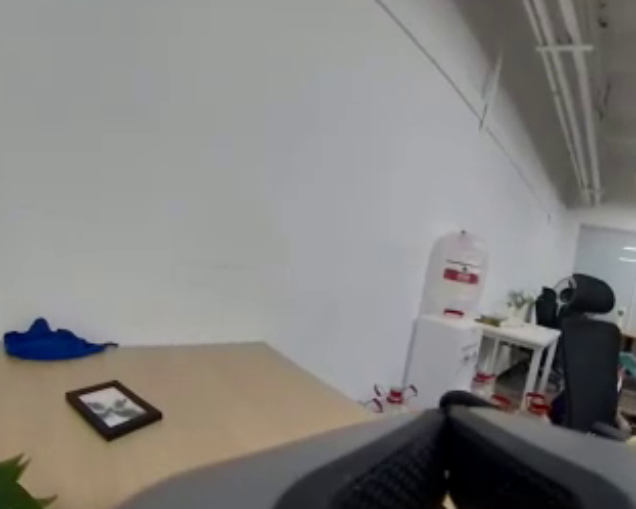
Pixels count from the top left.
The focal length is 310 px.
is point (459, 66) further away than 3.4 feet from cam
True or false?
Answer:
true
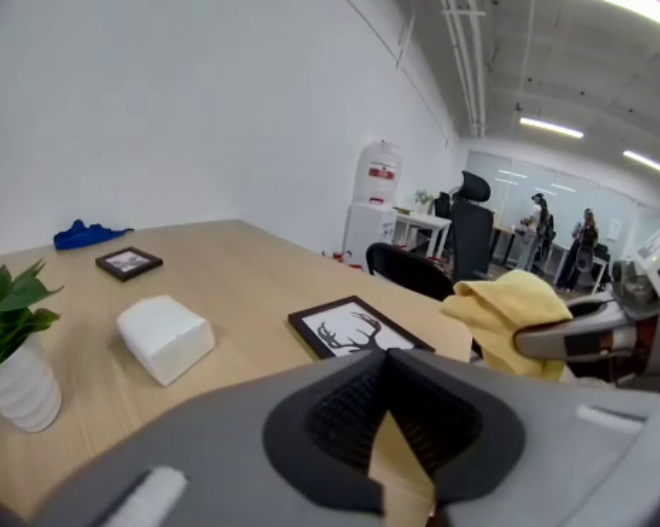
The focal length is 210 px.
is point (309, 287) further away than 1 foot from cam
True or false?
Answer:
true
